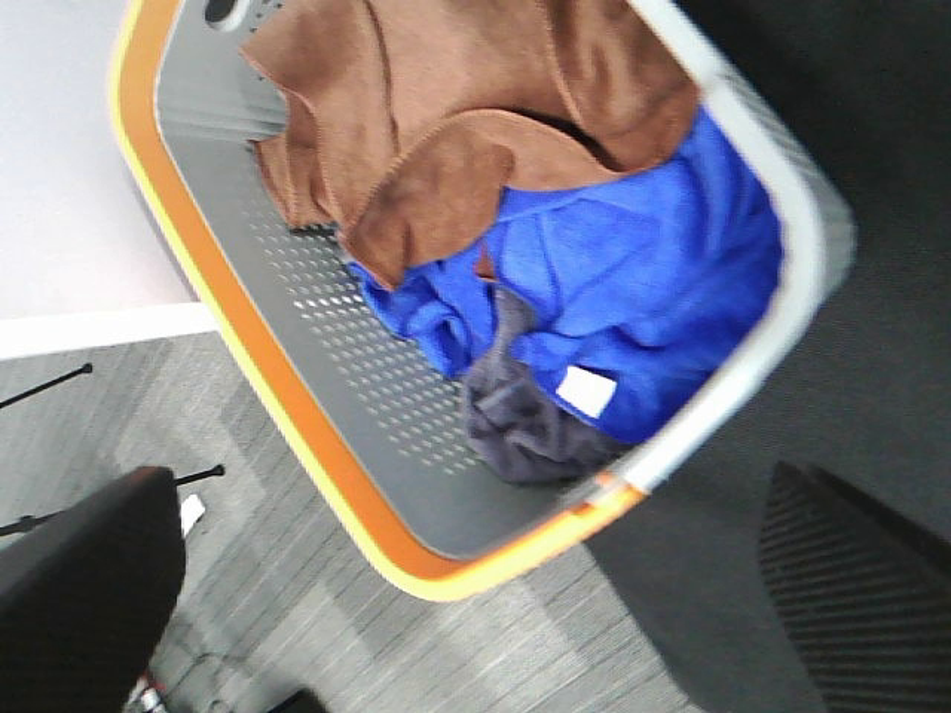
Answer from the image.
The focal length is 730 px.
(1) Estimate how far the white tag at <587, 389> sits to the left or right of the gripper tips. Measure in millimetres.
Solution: Right: 68 millimetres.
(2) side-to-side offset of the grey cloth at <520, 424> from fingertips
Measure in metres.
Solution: Right: 0.033 metres.
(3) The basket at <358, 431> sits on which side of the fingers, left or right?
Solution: Left.
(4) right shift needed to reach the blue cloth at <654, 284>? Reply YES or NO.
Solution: YES.
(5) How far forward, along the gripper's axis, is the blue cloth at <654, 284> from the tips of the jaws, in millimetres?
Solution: 255 millimetres.
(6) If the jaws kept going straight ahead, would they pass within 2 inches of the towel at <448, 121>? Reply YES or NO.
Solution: YES.
